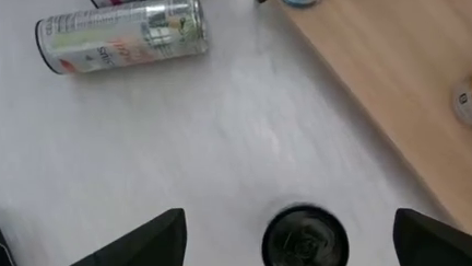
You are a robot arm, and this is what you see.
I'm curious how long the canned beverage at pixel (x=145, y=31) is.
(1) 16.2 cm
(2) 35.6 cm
1
